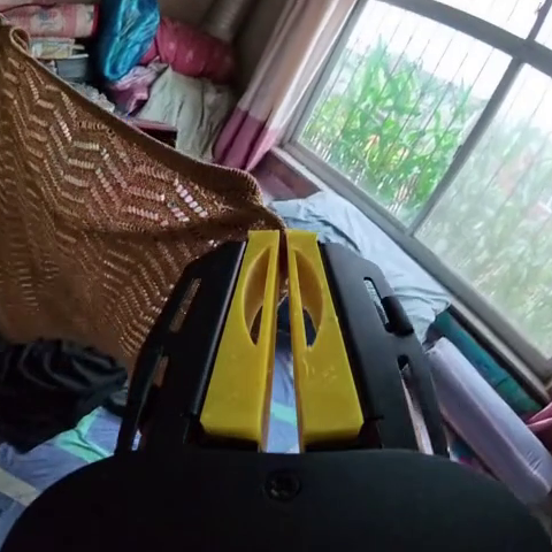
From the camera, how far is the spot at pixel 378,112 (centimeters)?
173.6

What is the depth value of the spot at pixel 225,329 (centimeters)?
8.2

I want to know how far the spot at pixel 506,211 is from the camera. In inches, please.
55.0

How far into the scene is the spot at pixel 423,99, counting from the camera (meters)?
1.538

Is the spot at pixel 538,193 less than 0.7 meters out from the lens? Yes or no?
no

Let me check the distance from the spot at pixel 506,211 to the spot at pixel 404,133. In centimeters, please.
72.9

